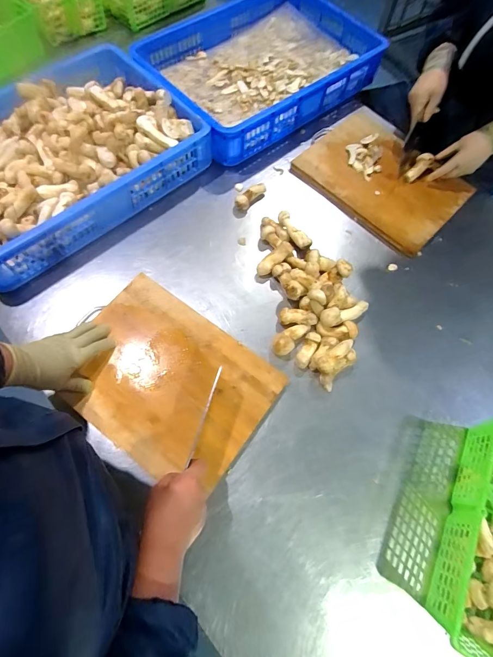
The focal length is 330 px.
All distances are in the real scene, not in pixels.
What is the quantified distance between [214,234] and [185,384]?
361 millimetres

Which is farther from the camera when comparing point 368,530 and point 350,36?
point 350,36

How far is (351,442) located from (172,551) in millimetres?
360

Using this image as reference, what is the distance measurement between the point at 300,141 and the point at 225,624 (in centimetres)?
107.7

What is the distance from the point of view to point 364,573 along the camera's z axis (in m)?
0.533

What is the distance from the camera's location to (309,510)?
0.566 meters

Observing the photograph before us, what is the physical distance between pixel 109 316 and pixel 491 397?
2.507ft

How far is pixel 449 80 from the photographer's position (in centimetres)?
78.5

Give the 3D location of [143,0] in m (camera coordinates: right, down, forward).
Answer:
(-0.315, -1.007, 1.020)

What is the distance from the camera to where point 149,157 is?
714mm

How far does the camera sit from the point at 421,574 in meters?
0.532

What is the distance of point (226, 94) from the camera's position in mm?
924

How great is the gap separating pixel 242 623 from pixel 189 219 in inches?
30.32

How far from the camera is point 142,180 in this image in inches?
28.96

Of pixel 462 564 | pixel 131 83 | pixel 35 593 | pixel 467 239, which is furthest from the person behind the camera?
pixel 131 83

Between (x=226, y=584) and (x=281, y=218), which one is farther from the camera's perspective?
(x=281, y=218)

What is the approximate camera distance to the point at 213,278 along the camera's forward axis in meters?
0.734

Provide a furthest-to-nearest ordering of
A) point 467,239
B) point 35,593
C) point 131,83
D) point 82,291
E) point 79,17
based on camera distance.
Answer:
point 79,17
point 131,83
point 467,239
point 82,291
point 35,593

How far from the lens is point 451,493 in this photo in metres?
0.570

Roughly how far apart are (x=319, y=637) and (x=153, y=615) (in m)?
0.310

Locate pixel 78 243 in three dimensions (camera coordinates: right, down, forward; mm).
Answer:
(-367, -184, 723)

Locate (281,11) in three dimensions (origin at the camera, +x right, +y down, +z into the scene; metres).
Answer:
(0.111, -1.003, 1.049)

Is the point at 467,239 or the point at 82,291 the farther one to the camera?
the point at 467,239
